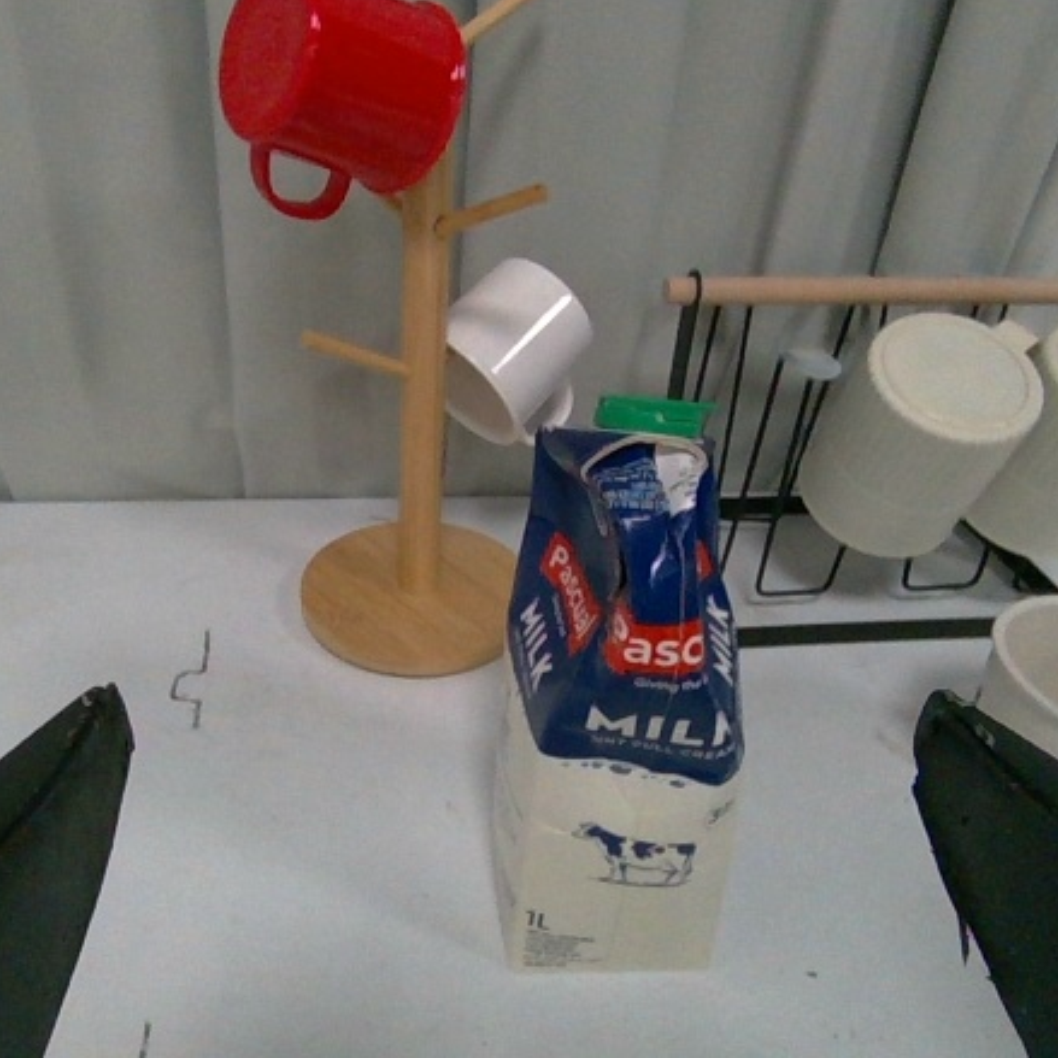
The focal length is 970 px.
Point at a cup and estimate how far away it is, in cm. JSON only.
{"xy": [338, 71], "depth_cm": 32.7}
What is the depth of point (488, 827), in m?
0.399
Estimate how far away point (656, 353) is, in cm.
55.4
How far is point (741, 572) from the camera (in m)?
0.552
